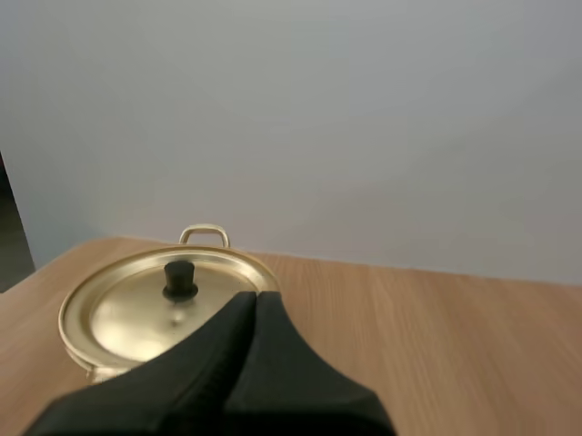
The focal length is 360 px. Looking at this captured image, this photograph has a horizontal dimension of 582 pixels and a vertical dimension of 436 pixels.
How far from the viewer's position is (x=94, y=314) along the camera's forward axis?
0.257m

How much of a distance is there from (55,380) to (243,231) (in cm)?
27.8

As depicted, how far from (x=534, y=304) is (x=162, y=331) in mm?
428

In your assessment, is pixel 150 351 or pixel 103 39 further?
pixel 103 39

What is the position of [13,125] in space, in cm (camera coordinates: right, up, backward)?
(-38.7, 12.5, -47.7)

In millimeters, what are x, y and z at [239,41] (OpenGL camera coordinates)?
(-67, 204, -407)

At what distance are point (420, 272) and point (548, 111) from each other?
0.817 ft

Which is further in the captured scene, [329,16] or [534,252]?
[534,252]

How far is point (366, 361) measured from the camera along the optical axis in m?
0.327

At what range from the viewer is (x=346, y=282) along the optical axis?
0.450 m

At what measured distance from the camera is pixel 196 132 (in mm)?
456

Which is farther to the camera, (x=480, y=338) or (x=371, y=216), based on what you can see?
(x=371, y=216)

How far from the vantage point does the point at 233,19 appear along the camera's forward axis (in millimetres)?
399

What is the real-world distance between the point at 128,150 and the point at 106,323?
0.298m

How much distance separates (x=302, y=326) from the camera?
367 millimetres

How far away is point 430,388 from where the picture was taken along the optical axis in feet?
0.992

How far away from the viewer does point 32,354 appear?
31.1cm

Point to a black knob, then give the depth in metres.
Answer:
[180, 280], 0.268 metres
